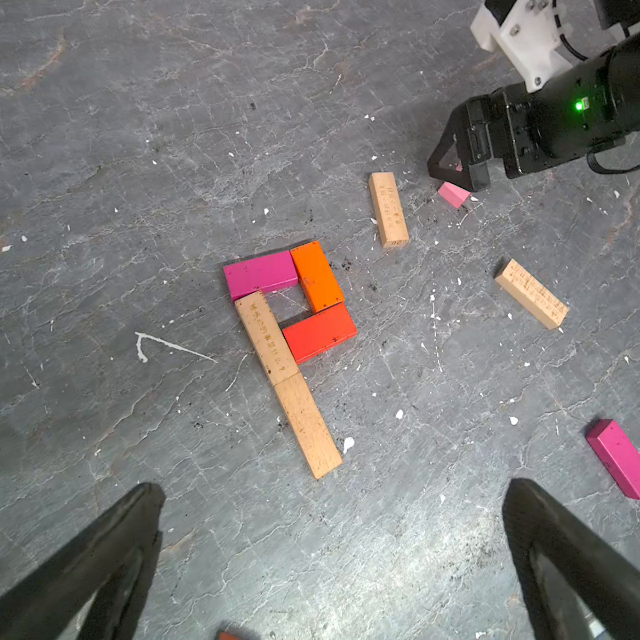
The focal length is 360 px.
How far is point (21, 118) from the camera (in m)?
0.333
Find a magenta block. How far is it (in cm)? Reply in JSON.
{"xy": [612, 445], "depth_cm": 33.0}
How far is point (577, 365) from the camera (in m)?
0.367
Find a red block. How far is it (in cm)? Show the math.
Location: (320, 332)
Edges: (289, 347), (350, 318)
Size in the image = √((350 − 289)² + (347 − 318)²) = 68 px
Real size ≈ 5.9 cm
Depth = focal length × real size / size in the image = 360 × 5.9 / 68 = 31.2 cm
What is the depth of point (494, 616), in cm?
28.1
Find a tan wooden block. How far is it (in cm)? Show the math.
Location: (516, 278)
Edges: (504, 269), (561, 321)
Size in the image = √((561 − 504)² + (321 − 269)²) = 77 px
Real size ≈ 7.6 cm
Depth = focal length × real size / size in the image = 360 × 7.6 / 77 = 35.5 cm
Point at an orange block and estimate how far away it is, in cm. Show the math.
Location: (324, 294)
Edges: (303, 246), (329, 306)
Size in the image = √((329 − 303)² + (306 − 246)²) = 65 px
Real size ≈ 5.9 cm
Depth = focal length × real size / size in the image = 360 × 5.9 / 65 = 32.7 cm
